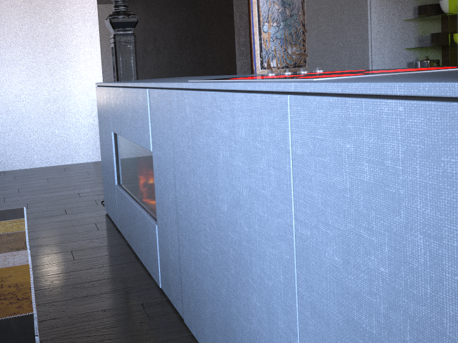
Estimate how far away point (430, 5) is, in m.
4.260
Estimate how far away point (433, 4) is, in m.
4.259
